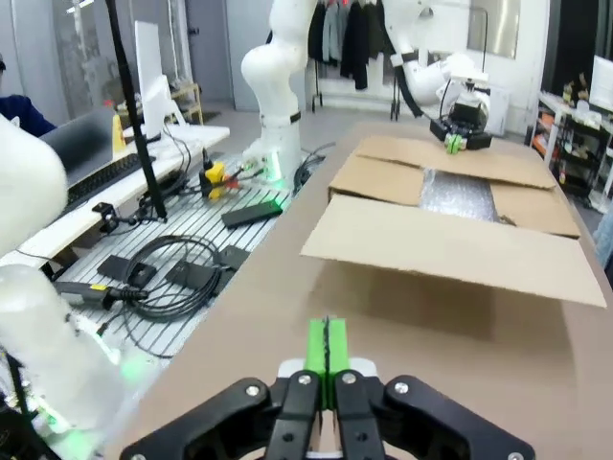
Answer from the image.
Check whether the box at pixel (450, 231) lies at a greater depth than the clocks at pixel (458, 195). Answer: Nope.
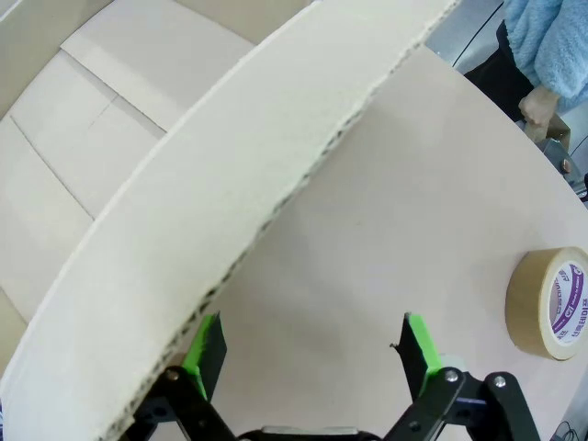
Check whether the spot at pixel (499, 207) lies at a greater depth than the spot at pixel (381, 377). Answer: Yep.
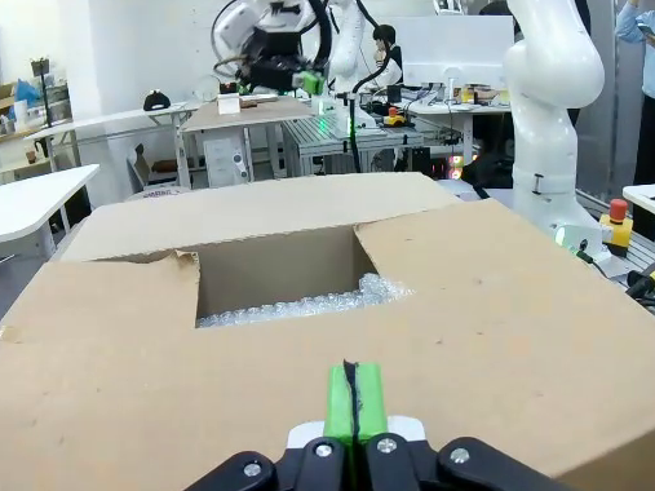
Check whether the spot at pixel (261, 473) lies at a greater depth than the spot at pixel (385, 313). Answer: Nope.
